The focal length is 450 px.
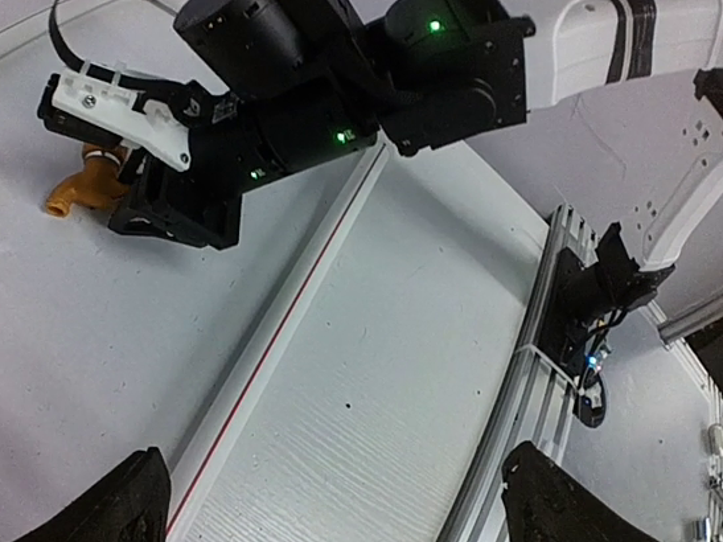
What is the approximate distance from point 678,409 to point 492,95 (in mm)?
688

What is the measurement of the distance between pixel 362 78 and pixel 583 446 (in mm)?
453

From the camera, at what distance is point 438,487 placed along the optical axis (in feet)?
1.13

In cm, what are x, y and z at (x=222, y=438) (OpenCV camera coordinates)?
(-9.1, 11.2, 27.6)

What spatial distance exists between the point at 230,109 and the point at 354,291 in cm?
20.6

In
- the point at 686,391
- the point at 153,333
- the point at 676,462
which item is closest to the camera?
the point at 153,333

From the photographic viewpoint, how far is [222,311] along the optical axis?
12.79 inches

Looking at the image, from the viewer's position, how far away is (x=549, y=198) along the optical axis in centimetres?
65.9

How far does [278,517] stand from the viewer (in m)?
0.27

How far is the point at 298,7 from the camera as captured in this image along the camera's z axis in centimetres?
17.0

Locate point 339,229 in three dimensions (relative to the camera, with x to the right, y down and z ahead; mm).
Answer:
(-21, -38, 413)

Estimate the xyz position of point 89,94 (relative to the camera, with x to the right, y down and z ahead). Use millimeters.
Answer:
(-145, -93, 197)

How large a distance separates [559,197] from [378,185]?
0.34 m

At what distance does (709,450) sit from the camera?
60.7 centimetres

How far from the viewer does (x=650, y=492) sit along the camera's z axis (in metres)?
0.47

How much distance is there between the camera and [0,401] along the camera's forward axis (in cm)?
21.0

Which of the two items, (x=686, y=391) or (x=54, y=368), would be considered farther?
(x=686, y=391)

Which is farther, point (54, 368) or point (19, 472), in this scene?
point (54, 368)

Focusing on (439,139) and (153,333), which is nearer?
(439,139)

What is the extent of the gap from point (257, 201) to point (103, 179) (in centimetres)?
13.8

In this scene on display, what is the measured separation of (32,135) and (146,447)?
27.2 centimetres

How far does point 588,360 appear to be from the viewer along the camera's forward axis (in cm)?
49.8

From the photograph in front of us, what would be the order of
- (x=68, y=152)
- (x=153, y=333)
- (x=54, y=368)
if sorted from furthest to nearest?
(x=68, y=152) > (x=153, y=333) > (x=54, y=368)
